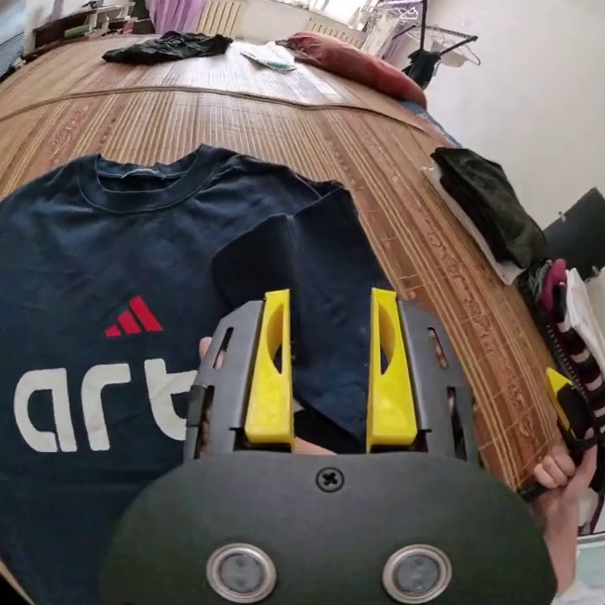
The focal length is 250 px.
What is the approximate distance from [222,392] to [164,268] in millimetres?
229

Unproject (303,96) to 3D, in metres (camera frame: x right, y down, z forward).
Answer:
(-0.010, -0.600, 0.575)

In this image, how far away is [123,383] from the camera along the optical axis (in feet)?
0.62

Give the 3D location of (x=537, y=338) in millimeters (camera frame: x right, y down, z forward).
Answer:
(510, 86, 385)

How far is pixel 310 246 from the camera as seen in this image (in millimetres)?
331

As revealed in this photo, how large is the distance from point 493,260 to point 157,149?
691 millimetres

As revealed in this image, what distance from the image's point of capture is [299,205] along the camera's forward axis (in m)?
0.36

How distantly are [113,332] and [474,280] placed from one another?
0.54 meters

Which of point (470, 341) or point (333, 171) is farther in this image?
point (333, 171)

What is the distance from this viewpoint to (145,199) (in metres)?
0.28

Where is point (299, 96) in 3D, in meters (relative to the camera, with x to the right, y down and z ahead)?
(-0.023, -0.592, 0.568)

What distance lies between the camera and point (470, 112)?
194.3 cm

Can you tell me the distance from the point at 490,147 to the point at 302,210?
9.816ft

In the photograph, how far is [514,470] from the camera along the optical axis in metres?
0.25

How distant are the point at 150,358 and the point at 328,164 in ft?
1.53

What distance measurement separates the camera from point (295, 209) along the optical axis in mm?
358

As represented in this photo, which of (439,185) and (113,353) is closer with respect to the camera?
(113,353)

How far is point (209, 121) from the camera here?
396 mm

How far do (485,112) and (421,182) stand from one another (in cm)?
283.2

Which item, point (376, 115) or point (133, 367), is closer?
point (133, 367)

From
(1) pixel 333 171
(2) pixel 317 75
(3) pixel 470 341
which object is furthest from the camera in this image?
(2) pixel 317 75

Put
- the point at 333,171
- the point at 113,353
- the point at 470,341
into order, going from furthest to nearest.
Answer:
the point at 333,171
the point at 470,341
the point at 113,353

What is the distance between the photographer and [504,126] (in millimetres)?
1648
